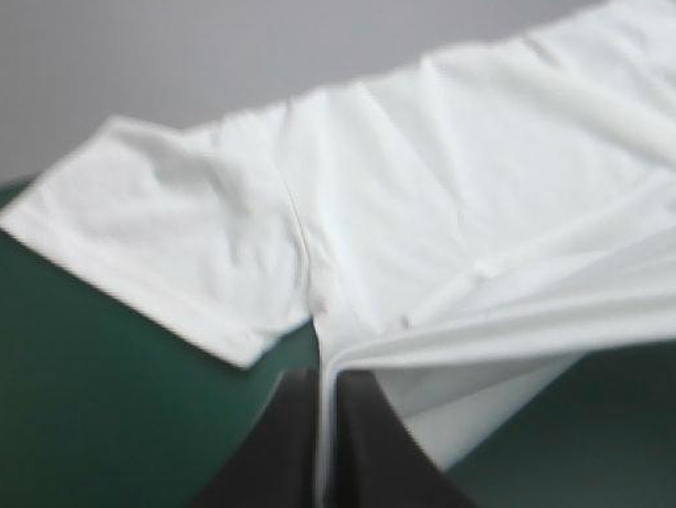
Camera distance of the spot at pixel [99, 445]? Answer in a sentence.
The spot at pixel [99, 445] sits about 13.5 inches away.
Is it more than 24 inches from the camera to the spot at pixel [159, 30]?
no
Distance from camera: which is greater, the spot at pixel [190, 71] or the spot at pixel [236, 370]? Answer in a sentence.
The spot at pixel [190, 71] is more distant.
Less than 8 inches from the camera: is that where the spot at pixel [251, 13] is?
no
What is the true 3D distance from the spot at pixel [159, 30] to the spot at pixel [190, 71]? Tell me briefly.
Approximately 1.6 inches.
Distance of the spot at pixel [82, 15] from the lens? Tell me briefly.
About 18.0 inches.
